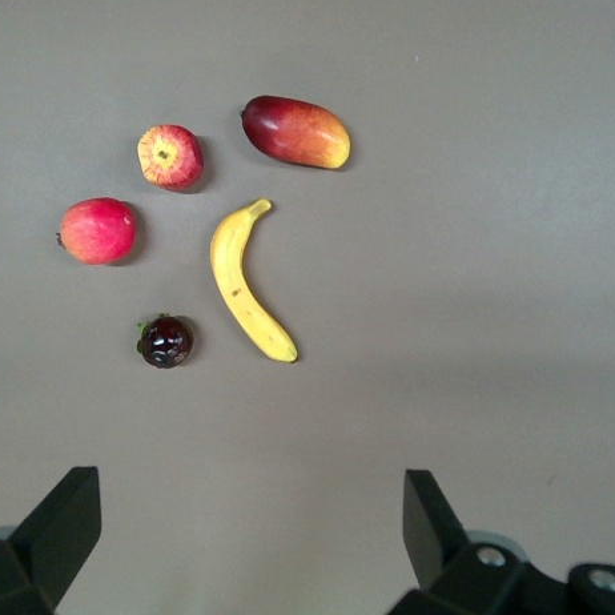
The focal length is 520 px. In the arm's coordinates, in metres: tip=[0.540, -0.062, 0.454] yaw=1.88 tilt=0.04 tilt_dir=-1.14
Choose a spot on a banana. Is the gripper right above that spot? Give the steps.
Banana: at (269, 336)
Where the gripper would land: (291, 317)
Gap right in the picture ≈ -0.025 m
Gap up in the picture ≈ -0.017 m
Picture right, in the arm's axes = (cos(yaw), sin(yaw)) = (cos(1.88), sin(1.88)) = (-0.304, 0.953)
Picture up, in the arm's axes = (-sin(yaw), cos(yaw)) = (-0.953, -0.304)
Move = gap right × picture right + gap up × picture up = -0.025 × (-0.304, 0.953) + (-0.017) × (-0.953, -0.304) = (0.024, -0.019) m
Goal = tip + move = (0.540, -0.062) + (0.024, -0.019) = (0.564, -0.081) m
Distance to move = √(0.024² + (-0.019)²) = 0.031 m
Lined up (within 0.02 m)? 0.031 ≥ 0.02, so no
